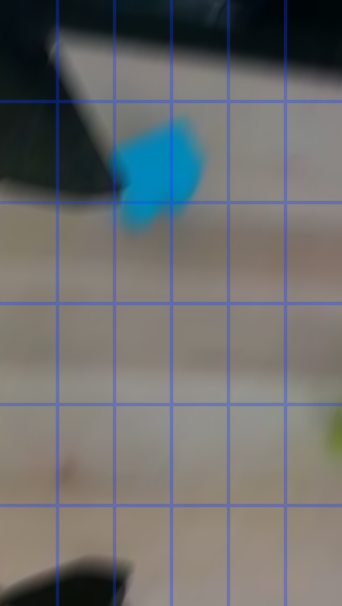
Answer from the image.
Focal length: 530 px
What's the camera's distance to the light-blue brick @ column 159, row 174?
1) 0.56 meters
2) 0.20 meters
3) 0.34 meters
2
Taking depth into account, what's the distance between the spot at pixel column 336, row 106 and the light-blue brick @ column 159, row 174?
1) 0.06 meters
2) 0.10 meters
2
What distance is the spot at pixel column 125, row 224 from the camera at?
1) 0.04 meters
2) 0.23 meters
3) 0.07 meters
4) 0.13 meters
2
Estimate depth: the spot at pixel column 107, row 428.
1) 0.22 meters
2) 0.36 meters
1
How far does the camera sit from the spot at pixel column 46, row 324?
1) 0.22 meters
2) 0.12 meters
1
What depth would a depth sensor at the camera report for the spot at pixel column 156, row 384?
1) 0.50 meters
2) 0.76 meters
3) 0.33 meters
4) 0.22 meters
4
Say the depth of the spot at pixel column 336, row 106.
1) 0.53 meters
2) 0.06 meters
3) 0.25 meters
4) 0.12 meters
3
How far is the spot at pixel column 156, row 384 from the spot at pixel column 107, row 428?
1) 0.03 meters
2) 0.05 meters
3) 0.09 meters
1
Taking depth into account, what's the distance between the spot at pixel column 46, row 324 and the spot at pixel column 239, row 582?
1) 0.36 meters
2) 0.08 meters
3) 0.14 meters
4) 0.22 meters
3
